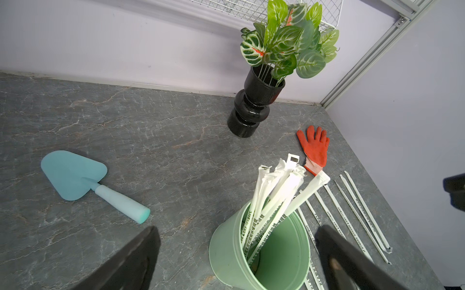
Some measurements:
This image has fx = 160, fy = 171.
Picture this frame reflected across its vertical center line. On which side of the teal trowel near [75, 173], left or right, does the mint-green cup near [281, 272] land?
Left.

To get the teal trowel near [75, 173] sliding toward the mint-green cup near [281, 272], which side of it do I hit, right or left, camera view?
Left.

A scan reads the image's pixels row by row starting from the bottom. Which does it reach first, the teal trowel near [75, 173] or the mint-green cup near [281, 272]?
The mint-green cup.

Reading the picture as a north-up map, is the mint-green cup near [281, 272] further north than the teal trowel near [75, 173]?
No.

